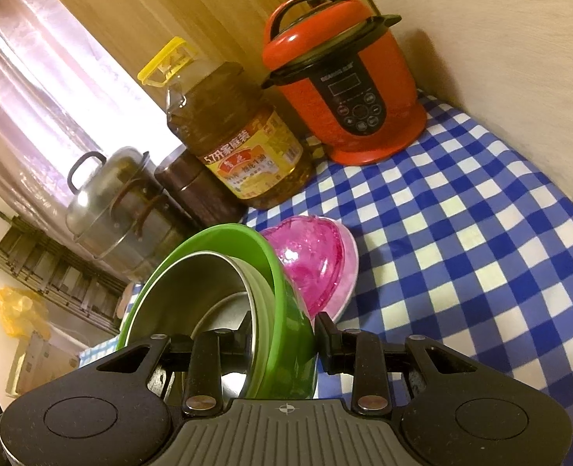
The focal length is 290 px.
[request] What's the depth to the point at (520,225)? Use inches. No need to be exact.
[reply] Around 10 inches.
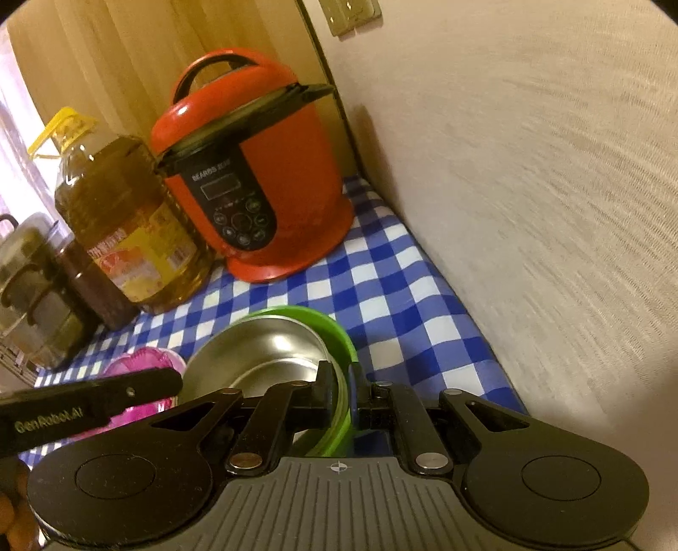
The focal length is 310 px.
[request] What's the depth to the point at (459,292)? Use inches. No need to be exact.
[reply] Around 11 inches.
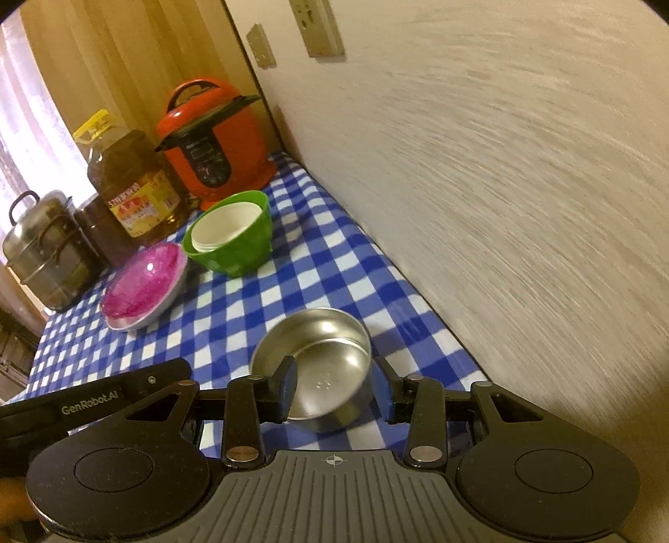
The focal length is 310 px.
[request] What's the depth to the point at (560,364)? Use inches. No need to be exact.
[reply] Around 6 inches.
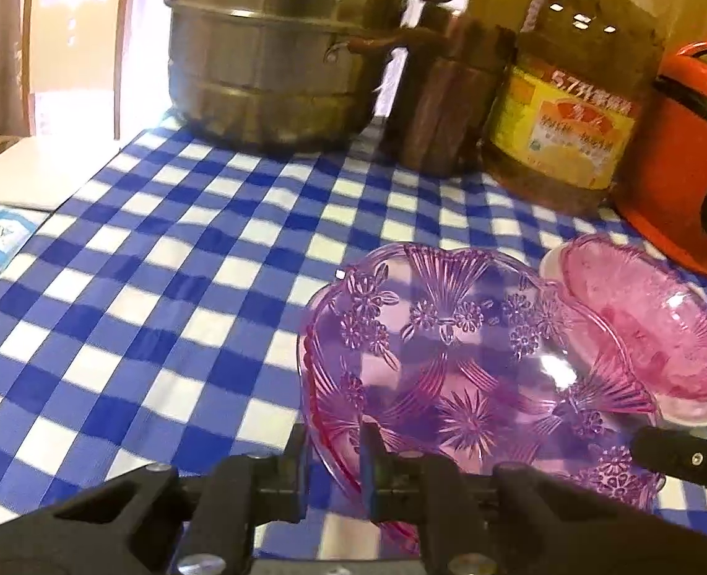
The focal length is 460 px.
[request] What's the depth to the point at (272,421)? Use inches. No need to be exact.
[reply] Around 9 inches.
